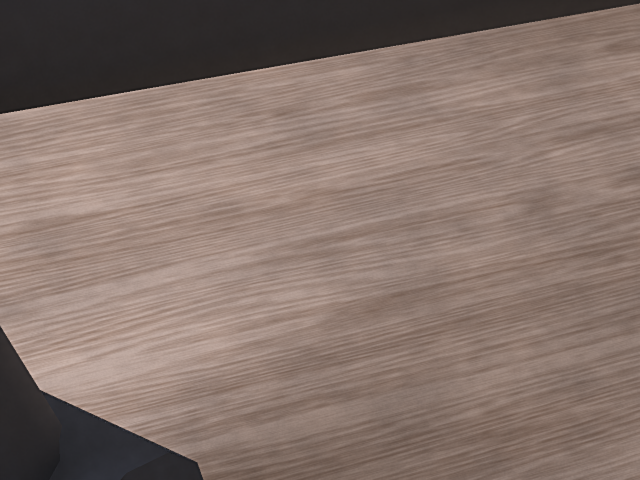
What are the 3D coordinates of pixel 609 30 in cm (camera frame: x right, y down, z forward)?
(18.9, -13.6, 88.6)

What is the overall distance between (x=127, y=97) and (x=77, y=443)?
0.448 meters

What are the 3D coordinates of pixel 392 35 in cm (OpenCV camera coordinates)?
(1.8, -5.1, 33.9)

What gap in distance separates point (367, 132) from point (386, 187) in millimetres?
56

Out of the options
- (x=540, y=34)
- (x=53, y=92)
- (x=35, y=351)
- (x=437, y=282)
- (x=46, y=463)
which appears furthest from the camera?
(x=540, y=34)

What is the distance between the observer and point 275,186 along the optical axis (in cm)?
74.5

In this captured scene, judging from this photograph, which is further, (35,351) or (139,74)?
(35,351)

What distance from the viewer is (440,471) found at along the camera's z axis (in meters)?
0.579

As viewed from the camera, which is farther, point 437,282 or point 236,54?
point 437,282

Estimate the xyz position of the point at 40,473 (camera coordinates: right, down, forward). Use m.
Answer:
(-0.078, 0.065, 0.378)

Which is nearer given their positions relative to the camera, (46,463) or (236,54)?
(236,54)

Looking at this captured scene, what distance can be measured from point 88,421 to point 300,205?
33.2 centimetres

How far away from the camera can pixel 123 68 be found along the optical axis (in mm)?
291

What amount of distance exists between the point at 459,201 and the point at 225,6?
0.453m

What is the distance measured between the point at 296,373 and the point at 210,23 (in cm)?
35.0

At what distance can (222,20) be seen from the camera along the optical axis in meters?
0.296

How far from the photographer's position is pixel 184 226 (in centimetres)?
71.6

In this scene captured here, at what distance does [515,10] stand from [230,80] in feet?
1.607

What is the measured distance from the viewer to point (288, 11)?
12.02 inches

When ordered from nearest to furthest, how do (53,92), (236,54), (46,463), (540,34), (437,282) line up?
(53,92)
(236,54)
(46,463)
(437,282)
(540,34)

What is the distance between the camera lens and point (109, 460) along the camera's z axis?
1.283 ft

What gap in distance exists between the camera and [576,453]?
587 millimetres

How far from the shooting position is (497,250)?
0.700 meters
